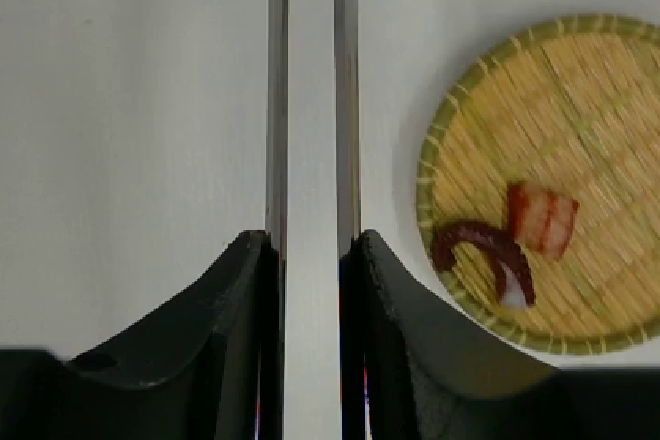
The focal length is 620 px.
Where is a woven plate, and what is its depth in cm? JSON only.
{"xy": [600, 109], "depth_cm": 32.3}
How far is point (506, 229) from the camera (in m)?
0.328
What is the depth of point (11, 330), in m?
0.347
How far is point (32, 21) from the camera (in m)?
0.328
